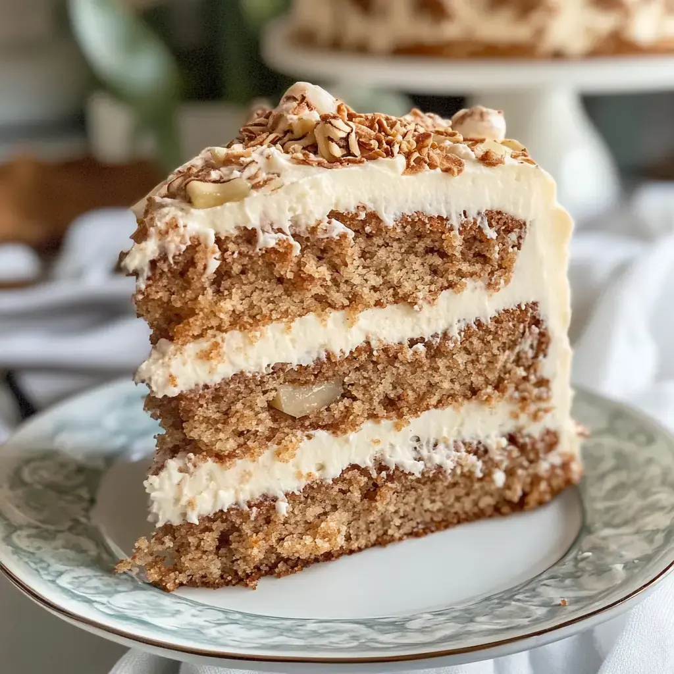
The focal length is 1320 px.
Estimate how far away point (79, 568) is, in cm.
31.9
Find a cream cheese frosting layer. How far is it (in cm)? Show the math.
Position in the image: (372, 323)
Endpoints: (136, 380), (564, 269)
Size in the image = √((564 − 136)² + (380 − 269)²) = 442 px
Physical size ≈ 11.3 cm
Depth = focal length × physical size ÷ size in the image = 1320 × 11.3 ÷ 442 = 33.7 cm
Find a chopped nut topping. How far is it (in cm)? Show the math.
Position in the image: (338, 145)
Endpoints: (168, 180), (503, 126)
Size in the image = √((503 − 168)² + (180 − 126)²) = 339 px
Physical size ≈ 8.5 cm
Depth = focal length × physical size ÷ size in the image = 1320 × 8.5 ÷ 339 = 33.1 cm
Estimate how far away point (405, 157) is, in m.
0.330
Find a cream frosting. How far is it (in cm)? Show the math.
Position in the image: (340, 453)
Endpoints: (151, 497), (566, 419)
Size in the image = √((566 − 151)² + (497 − 419)²) = 422 px
Physical size ≈ 11.0 cm
Depth = focal length × physical size ÷ size in the image = 1320 × 11.0 ÷ 422 = 34.4 cm
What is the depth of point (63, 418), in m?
0.399
